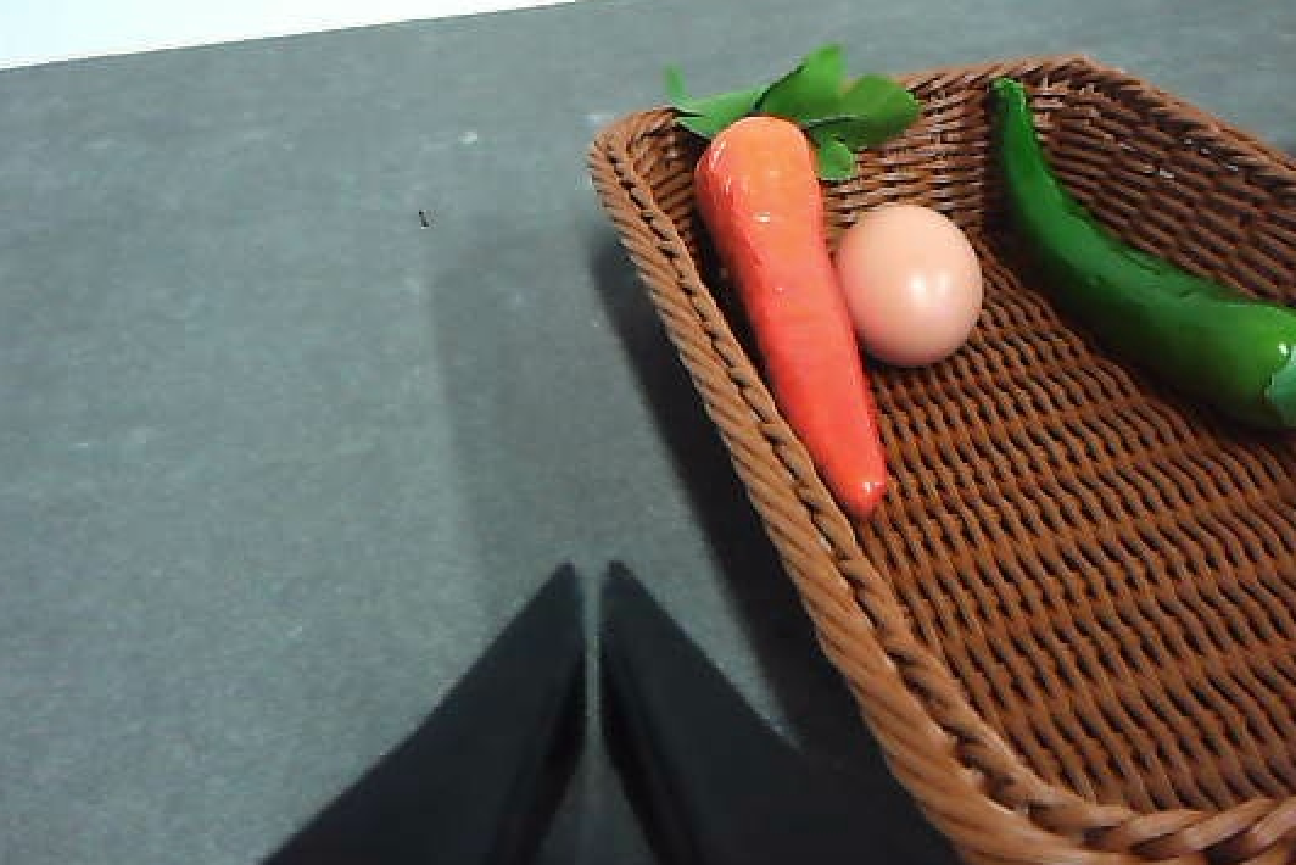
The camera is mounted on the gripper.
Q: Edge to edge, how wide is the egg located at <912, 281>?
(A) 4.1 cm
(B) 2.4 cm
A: (A) 4.1 cm
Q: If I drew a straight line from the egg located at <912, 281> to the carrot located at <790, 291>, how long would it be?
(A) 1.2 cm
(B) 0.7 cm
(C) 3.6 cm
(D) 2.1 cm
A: (C) 3.6 cm
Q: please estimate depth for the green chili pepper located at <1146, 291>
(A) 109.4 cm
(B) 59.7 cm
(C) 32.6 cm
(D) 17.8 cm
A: (C) 32.6 cm
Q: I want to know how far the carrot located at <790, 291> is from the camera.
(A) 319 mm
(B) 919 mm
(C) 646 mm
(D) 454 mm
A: (A) 319 mm
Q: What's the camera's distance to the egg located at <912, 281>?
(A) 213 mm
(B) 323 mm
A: (B) 323 mm
